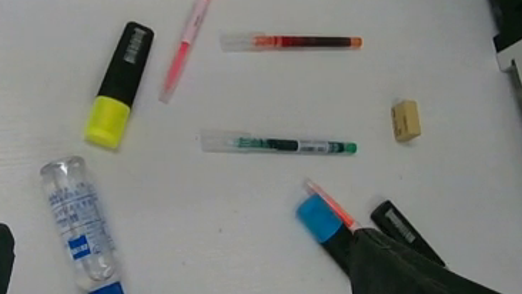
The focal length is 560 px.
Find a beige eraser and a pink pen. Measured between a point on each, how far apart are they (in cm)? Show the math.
Beige eraser: at (405, 113), depth ~ 49.7 cm
Pink pen: at (198, 10), depth ~ 47.3 cm
Gap across the image ~ 20.3 cm
Depth gap = 49.7 - 47.3 = 2.4 cm
Total distance = sqrt(gap across the image**2 + depth gap**2) = sqrt(20.3**2 + 2.4**2) = 20.4 cm
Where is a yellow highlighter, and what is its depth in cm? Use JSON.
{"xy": [107, 122], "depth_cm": 40.7}
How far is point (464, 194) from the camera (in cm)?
51.5
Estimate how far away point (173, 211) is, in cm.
42.0
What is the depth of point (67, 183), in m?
0.374
